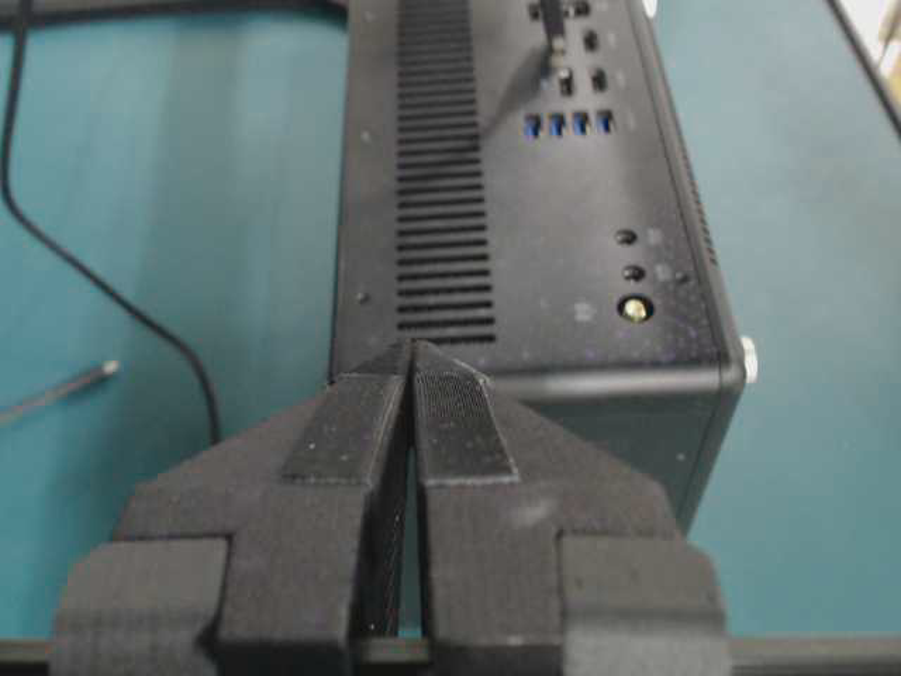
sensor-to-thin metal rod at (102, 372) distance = 19.3 inches.
